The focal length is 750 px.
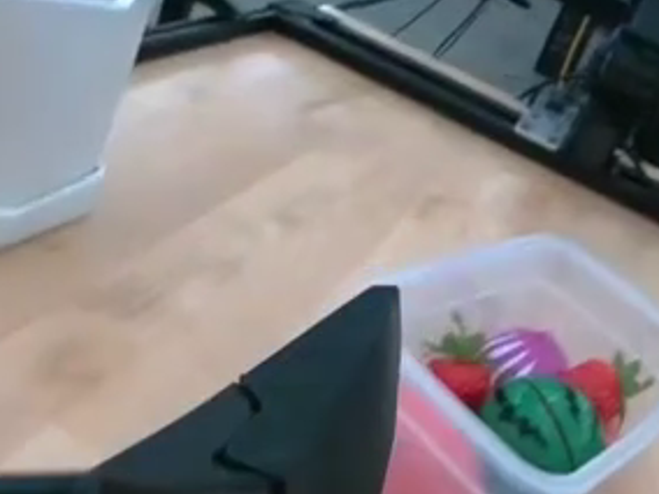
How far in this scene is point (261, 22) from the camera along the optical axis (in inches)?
31.28

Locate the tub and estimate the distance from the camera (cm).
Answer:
(530, 379), 34.4 cm

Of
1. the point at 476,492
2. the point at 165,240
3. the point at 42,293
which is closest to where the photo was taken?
the point at 476,492

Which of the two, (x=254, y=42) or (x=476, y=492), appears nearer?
(x=476, y=492)

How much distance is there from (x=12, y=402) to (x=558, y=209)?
0.471 m

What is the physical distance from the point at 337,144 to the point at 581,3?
1.970ft

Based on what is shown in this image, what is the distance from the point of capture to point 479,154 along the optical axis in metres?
0.711

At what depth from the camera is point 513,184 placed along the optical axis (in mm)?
678

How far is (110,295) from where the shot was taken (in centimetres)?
40.3

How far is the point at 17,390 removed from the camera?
0.339 m

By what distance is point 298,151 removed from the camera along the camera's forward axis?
599mm

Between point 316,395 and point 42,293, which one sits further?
point 42,293

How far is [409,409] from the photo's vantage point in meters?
0.298

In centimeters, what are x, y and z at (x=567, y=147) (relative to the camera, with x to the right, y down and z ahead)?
(24.2, -10.1, 73.5)

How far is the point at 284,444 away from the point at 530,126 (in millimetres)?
740

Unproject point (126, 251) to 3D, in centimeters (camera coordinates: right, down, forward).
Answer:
(-10.7, 0.1, 43.7)

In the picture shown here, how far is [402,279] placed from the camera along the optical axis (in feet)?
1.072

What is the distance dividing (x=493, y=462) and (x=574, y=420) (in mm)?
79
